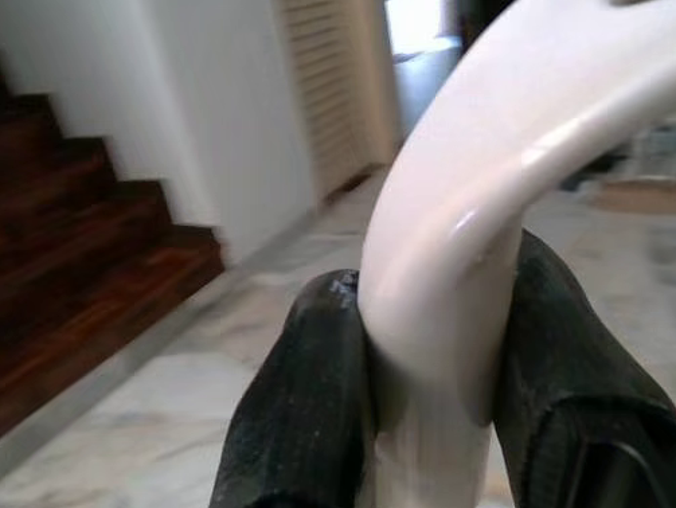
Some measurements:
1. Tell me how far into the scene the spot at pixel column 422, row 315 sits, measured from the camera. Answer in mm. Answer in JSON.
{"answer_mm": 64}
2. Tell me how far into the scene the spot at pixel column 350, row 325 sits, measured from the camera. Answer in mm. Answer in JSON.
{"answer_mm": 70}
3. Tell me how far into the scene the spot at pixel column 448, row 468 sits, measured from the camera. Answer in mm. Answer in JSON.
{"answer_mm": 92}
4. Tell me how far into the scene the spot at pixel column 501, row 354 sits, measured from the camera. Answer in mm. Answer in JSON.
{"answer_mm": 73}
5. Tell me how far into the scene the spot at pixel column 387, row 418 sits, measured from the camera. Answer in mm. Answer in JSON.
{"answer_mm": 78}
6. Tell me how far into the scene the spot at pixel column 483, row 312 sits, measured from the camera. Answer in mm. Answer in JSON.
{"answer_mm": 64}
